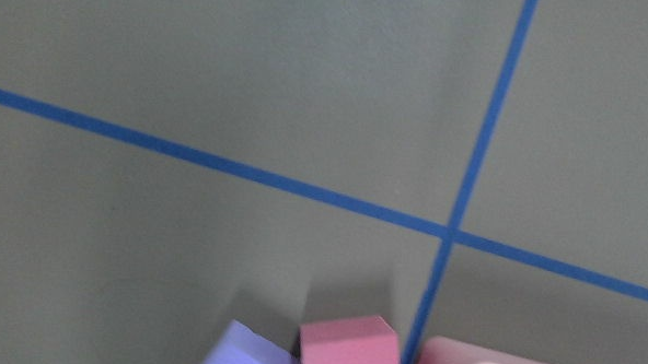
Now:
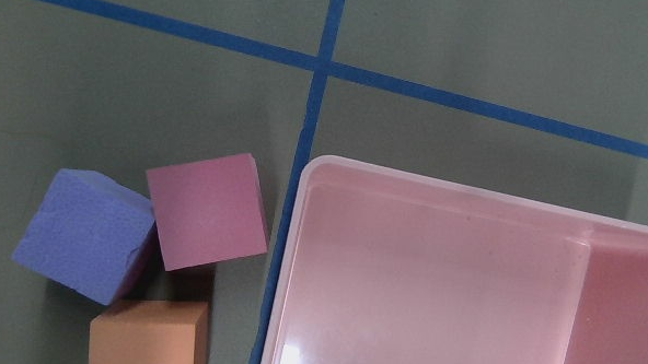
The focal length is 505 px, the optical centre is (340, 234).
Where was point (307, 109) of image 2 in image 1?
[430, 273]
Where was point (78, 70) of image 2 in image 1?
[228, 225]
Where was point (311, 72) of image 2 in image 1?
[439, 239]
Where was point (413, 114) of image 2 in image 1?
[526, 282]
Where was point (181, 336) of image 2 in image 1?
out of view
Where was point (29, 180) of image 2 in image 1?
[171, 323]
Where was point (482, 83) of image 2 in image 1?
[590, 258]
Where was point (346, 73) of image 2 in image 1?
[469, 242]
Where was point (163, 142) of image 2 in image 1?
[298, 295]
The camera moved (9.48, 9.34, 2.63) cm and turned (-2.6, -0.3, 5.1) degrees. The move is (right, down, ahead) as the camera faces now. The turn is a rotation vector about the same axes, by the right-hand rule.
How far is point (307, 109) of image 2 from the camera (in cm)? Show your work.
Same point in image 1: (430, 273)
Lens distortion: small
With the camera's turn undone = (430, 273) rotated by (2.6, 0.3, -5.1) degrees = (435, 242)
Parallax in y = 242 - 109 = 133 px
Pixels from centre = 242 - 234 = 8 px
Depth = (focal length · move down - pixels from centre · move ahead) / parallax = (505 · 9.34 - 8 · 2.63) / 133 = (4716.7 - 21.04) / 133 = 4695.66 / 133 = 35.3 cm
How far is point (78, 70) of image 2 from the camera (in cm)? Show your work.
Same point in image 1: (228, 225)
Lens distortion: small
With the camera's turn undone = (228, 225) rotated by (2.6, 0.3, -5.1) degrees = (229, 212)
Parallax in x = 229 - 78 = 151 px
Pixels from centre = 229 - 340 = -111 px
Depth = (focal length · move right - pixels from centre · move ahead) / parallax = (505 · 9.48 - (-111) · 2.63) / 151 = (4787.4 - (-291.93)) / 151 = 5079.33 / 151 = 33.6 cm
